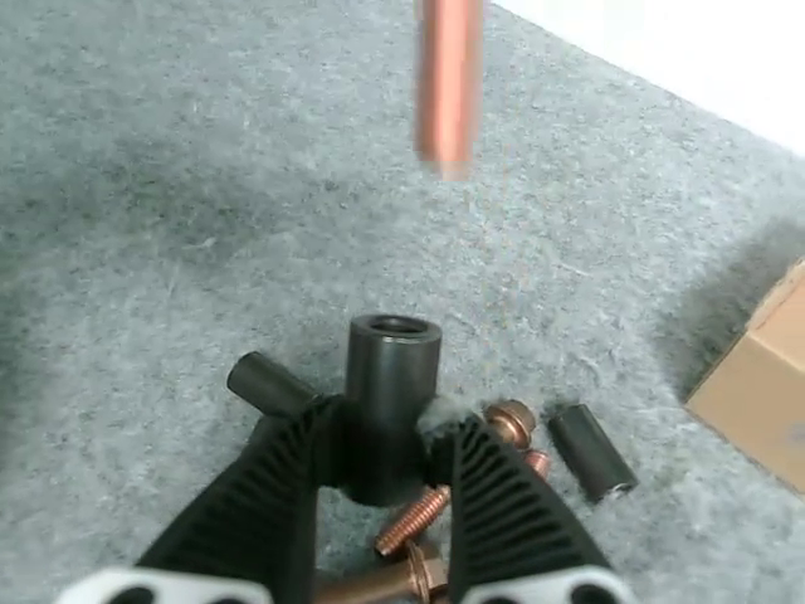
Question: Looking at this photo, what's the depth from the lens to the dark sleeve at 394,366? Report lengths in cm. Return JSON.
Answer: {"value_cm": 10.8}

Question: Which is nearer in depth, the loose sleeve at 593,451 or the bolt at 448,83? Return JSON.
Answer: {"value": "bolt"}

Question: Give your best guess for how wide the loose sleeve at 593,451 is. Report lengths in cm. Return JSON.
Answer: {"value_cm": 1.9}

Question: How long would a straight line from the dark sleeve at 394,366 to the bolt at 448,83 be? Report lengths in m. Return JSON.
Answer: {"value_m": 0.051}

